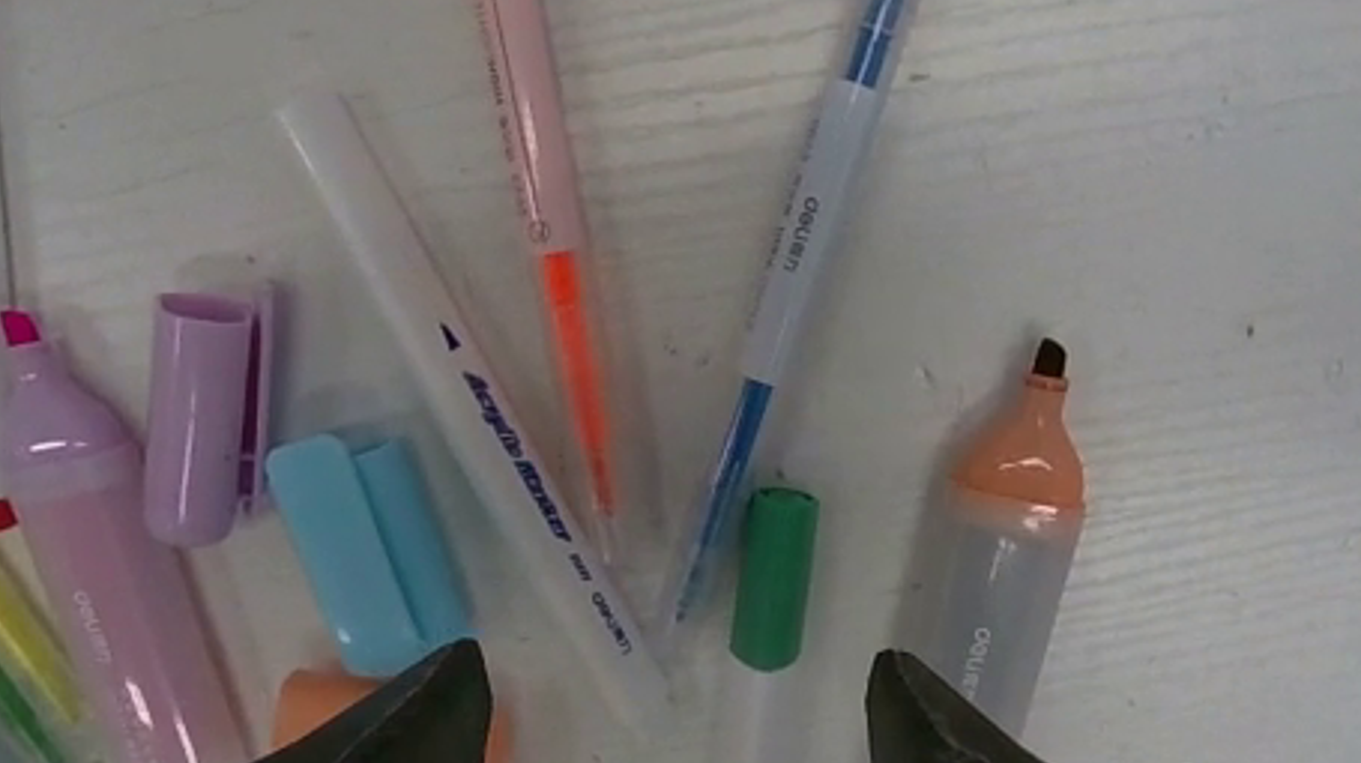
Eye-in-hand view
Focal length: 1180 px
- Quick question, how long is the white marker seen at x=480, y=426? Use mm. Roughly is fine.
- approximately 120 millimetres
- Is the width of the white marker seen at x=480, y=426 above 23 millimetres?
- no
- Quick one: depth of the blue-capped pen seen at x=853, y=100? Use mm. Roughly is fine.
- approximately 180 millimetres
